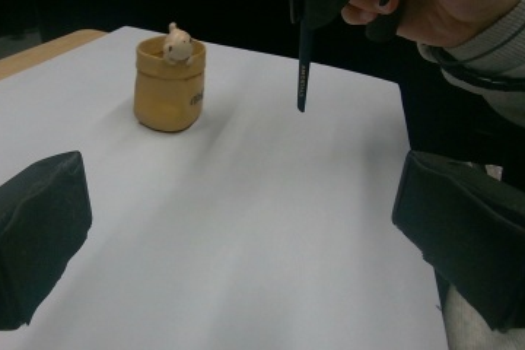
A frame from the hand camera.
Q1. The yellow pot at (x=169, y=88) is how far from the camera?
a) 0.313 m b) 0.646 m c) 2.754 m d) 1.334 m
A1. a

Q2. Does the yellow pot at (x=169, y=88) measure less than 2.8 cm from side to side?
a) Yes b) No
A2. b

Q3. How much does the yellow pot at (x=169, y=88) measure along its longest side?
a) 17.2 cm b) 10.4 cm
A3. b

